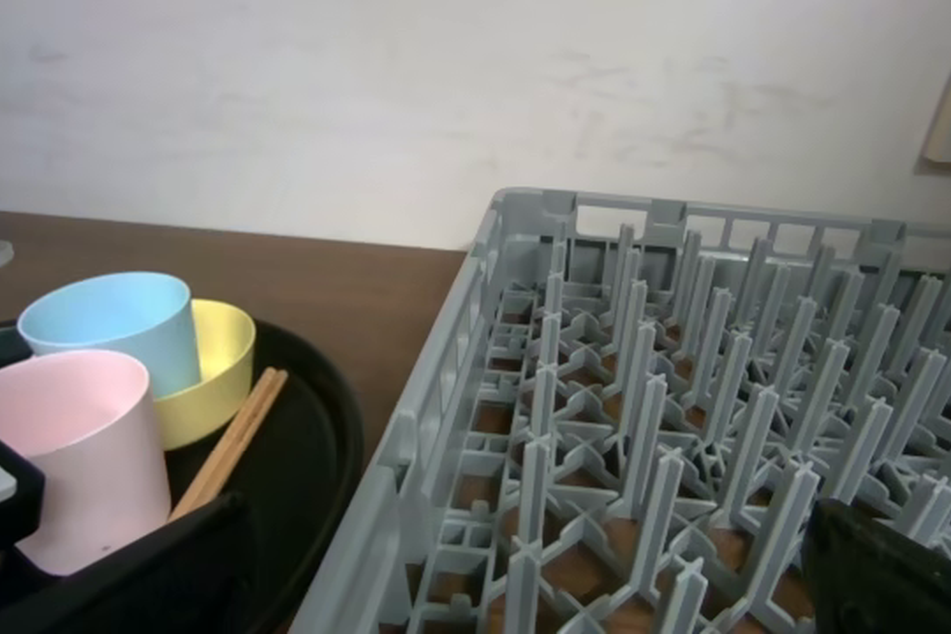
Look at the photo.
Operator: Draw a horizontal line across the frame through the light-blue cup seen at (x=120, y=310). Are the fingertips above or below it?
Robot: The fingertips appear below the light-blue cup seen at (x=120, y=310) in the frame.
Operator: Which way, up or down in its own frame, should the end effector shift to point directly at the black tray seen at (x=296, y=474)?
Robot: In the gripper's frame, pointing straight at the black tray seen at (x=296, y=474) requires the gripper to move down.
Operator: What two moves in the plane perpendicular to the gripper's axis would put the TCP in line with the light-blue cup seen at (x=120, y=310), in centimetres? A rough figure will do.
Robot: To line the gripper up with the light-blue cup seen at (x=120, y=310) in its own frame, it should move 25 cm to the left and 7 cm down.
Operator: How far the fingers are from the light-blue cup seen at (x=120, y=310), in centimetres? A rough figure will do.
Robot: 35 cm.
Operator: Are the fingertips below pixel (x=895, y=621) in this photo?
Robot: No.
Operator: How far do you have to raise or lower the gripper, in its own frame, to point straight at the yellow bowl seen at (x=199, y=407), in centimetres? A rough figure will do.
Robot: The up/down offset of the yellow bowl seen at (x=199, y=407) from the tool axis, in the end effector's frame, is 12 cm down.
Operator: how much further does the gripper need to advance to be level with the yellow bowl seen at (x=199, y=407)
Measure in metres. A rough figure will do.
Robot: 0.21 m in the pointing direction.
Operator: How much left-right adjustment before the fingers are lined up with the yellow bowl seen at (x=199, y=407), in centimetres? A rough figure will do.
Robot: 19 cm to the left to line up with the yellow bowl seen at (x=199, y=407).
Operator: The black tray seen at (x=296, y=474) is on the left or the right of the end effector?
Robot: From what I can see, left.
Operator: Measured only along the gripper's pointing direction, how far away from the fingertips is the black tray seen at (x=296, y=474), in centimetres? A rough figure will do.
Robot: Close to 19 cm.
